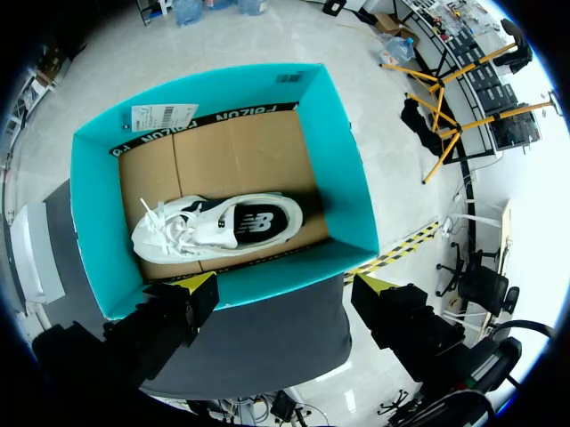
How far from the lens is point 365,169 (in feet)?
4.242

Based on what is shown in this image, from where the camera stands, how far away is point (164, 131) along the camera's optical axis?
274 millimetres

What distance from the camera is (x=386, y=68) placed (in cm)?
140.7

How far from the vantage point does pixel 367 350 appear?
4.232ft

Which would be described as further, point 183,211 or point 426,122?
point 426,122

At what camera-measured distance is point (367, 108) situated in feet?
4.332

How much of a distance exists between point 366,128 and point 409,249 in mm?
1102

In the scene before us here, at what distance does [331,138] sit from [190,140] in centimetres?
25.8

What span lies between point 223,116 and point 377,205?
1.290 metres

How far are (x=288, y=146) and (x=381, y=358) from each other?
2.225 meters

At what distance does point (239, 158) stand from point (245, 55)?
4.475ft

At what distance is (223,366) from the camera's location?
1.043ft

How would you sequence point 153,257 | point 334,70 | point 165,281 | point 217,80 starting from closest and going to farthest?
point 217,80, point 153,257, point 165,281, point 334,70

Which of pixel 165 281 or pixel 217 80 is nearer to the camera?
pixel 217 80

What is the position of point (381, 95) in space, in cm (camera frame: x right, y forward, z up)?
(89.3, 136.6, 107.3)

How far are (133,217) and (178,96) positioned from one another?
0.246 metres

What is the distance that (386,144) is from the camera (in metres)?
1.350

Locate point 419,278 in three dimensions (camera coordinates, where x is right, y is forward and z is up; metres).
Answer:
(1.321, 1.430, -0.685)

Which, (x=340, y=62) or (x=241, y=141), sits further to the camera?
(x=340, y=62)

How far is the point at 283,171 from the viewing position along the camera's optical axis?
34.9 cm

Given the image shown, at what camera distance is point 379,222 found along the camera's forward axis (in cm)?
131.6

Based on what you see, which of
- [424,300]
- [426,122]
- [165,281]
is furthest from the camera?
[426,122]

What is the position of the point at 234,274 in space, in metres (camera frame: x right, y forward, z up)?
(-0.083, 0.284, -0.104)
